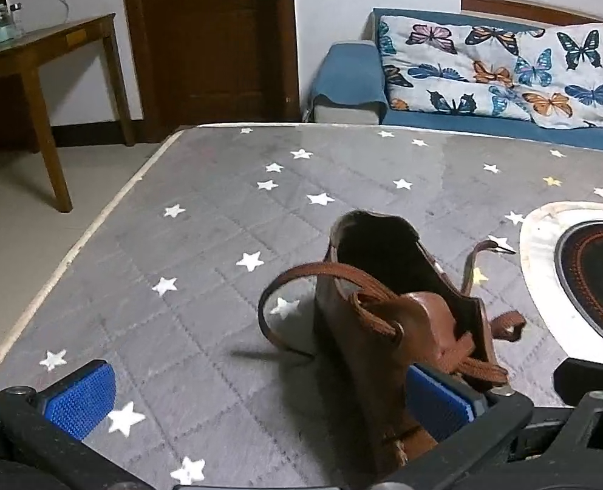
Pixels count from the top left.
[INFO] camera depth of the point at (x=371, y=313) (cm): 19.7
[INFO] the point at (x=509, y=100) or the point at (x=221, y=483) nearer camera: point at (x=221, y=483)
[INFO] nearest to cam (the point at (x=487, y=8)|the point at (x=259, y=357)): point at (x=259, y=357)
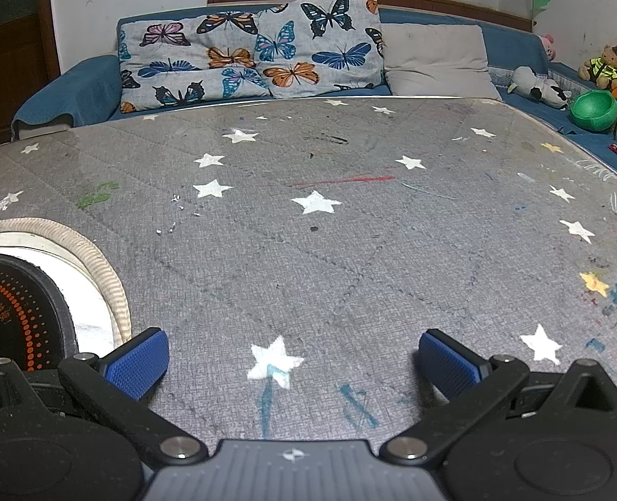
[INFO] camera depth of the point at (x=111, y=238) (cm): 23.2
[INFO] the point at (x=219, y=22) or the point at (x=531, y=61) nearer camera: point at (x=219, y=22)
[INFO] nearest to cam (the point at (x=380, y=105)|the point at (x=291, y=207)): point at (x=291, y=207)
